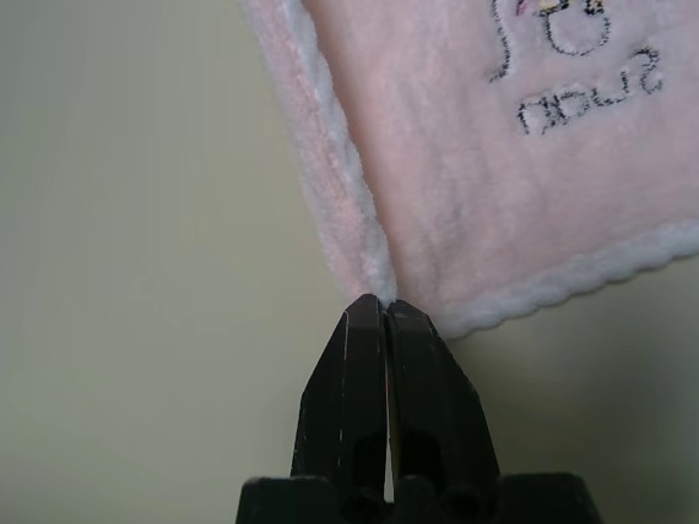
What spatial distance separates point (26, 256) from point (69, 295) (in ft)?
0.066

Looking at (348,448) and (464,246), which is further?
(464,246)

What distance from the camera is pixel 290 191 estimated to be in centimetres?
14.9

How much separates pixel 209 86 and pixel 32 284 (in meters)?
0.088

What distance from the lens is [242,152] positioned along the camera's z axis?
15.1 centimetres

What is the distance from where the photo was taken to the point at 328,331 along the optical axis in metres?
0.149

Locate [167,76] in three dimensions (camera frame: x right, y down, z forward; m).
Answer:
(-0.058, -0.059, 0.152)

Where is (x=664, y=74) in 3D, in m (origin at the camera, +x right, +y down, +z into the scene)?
(0.084, -0.050, 0.133)

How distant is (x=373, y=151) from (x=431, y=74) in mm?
26

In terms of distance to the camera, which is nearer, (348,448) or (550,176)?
(348,448)

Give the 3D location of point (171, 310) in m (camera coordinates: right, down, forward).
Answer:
(-0.057, 0.016, 0.152)

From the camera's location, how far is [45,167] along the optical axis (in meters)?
0.155

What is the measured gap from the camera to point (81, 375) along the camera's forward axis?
0.507 ft

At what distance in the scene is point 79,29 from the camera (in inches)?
6.08

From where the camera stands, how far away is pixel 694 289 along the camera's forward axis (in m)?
0.140

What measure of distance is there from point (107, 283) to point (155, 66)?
7.2 cm

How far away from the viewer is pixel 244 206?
15.1 cm

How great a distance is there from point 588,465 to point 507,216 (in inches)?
3.08

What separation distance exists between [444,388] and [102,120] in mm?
136

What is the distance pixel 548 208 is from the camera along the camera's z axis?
0.136 meters
